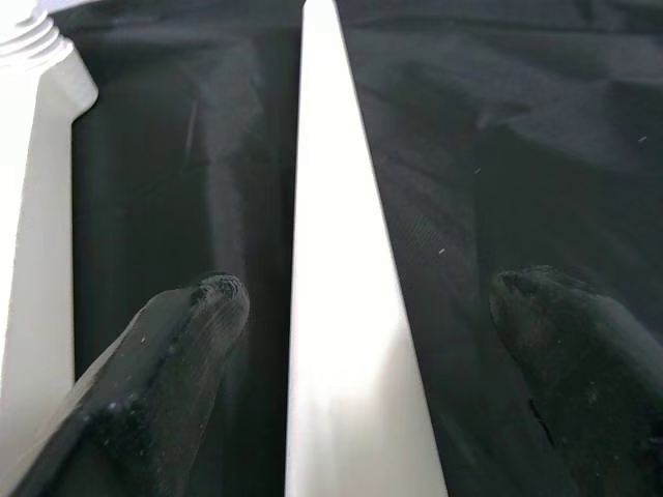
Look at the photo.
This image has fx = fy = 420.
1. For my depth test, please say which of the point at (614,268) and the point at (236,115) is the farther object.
The point at (236,115)
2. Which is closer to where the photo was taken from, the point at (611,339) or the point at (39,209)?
The point at (611,339)
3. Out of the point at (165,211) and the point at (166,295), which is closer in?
The point at (166,295)
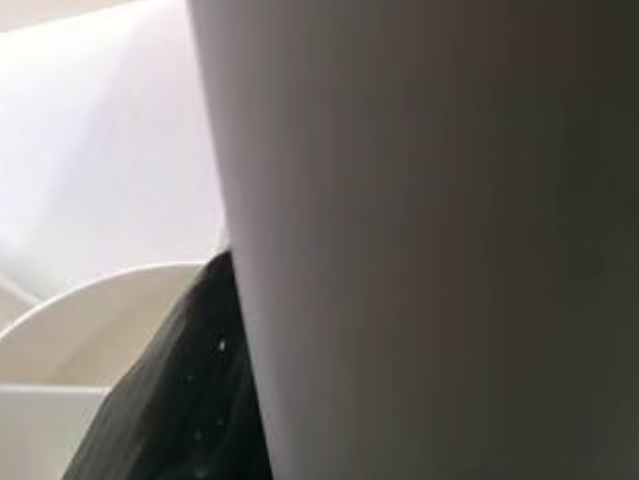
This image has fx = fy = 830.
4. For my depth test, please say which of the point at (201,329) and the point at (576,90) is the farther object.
The point at (201,329)
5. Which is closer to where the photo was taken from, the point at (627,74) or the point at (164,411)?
The point at (627,74)
